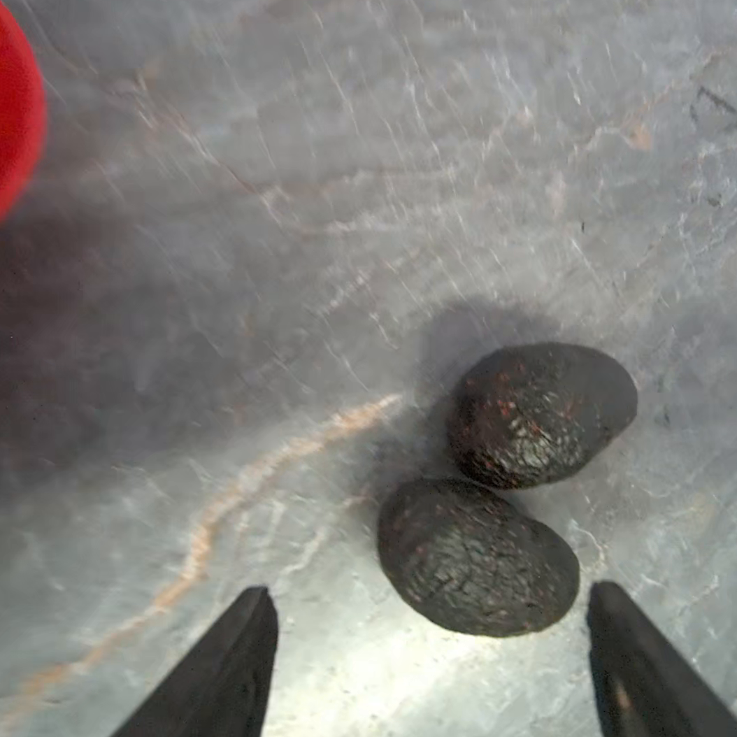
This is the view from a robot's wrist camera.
If the dark bumpy avocado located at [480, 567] gets towed away from the middle of the image, which side goes first, right or left? Right.
If we cropped this photo down to only its left half, would the dark bumpy avocado still be in it? No.
